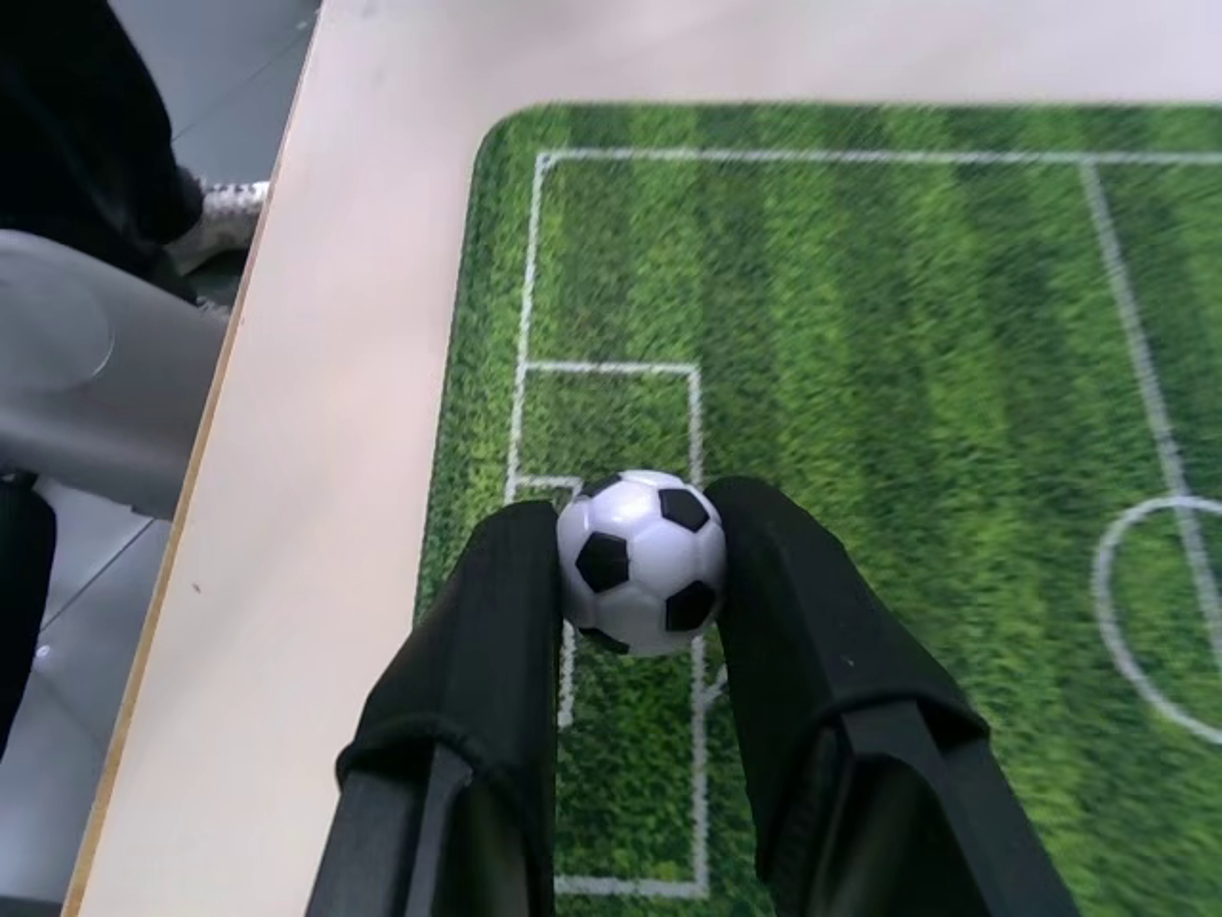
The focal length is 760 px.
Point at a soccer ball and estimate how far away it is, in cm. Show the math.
Position in the image: (642, 562)
Opposite edges: (640, 470), (640, 656)
Size in the image = 656 − 470 = 186 px
Actual size ≈ 2.2 cm
Distance from the camera = focal length × actual size / size in the image = 760 × 2.2 / 186 = 9.0 cm
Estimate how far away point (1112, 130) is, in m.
0.153
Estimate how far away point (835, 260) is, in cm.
14.4
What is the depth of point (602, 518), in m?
0.087
